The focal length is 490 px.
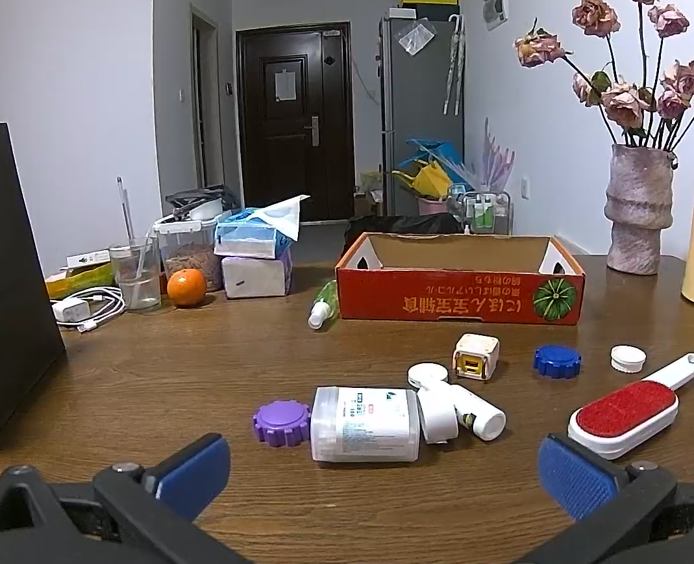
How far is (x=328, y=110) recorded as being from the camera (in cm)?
479.5

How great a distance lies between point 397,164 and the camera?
3259 millimetres

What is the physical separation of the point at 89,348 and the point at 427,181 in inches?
100.60

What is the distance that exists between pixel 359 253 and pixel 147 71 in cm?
256.8

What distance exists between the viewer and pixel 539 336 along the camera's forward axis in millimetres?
575

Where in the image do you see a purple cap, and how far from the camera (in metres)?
(280,422), 0.401 metres

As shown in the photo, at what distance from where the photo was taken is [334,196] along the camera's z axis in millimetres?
5058

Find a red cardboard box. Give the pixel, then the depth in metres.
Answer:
(459, 286), 0.610 metres

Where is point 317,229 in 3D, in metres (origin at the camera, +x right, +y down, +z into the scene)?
(-0.290, -0.505, 4.678)

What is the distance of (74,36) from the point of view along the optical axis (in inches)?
97.97

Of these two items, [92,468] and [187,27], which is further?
[187,27]

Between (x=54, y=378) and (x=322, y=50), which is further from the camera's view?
(x=322, y=50)

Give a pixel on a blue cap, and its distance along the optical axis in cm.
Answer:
(556,361), 47.2 cm

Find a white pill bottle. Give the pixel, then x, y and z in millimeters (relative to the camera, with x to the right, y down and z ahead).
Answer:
[363, 422], at (12, 105, 356)

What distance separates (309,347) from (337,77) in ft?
15.26

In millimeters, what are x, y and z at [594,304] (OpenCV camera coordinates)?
(373, 29, 667)

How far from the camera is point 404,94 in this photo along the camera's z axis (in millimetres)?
3145

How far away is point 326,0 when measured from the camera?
440.0 centimetres

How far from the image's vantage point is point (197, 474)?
4.58 inches

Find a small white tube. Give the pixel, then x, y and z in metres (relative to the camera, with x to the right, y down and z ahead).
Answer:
(475, 414), at (0.106, 0.110, 0.384)

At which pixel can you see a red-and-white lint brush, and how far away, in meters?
(629, 412), 0.350 meters

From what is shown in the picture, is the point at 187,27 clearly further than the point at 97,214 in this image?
Yes

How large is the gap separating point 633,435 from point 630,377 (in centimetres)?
15.1
